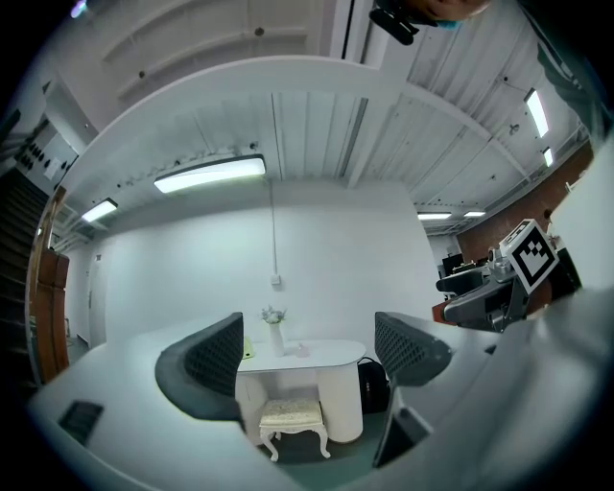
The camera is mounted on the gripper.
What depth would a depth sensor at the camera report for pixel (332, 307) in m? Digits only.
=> 1.3
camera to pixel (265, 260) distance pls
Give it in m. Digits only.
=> 1.4
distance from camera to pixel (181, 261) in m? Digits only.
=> 1.4
